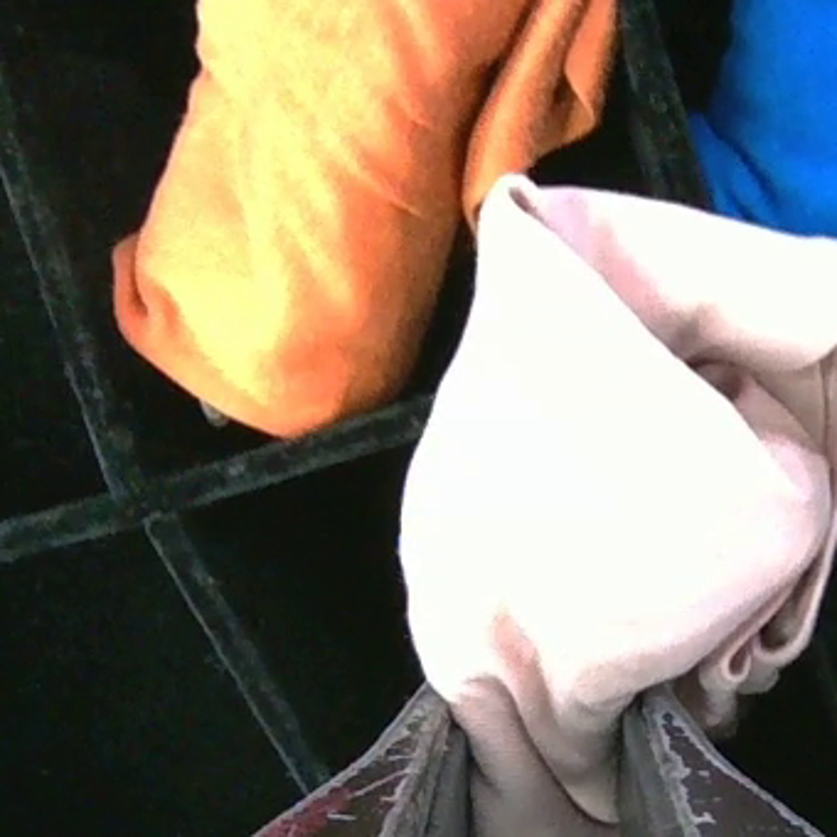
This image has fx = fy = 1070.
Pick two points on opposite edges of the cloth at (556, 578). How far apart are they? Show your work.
Actual size ≈ 4.7 cm
Edge pixels: (400, 534), (800, 649)
Size in the image = √((800 - 400)² + (649 - 534)²) = 416 px
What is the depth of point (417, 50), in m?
0.115
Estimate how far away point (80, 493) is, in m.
0.187
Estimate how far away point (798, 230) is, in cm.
12.6
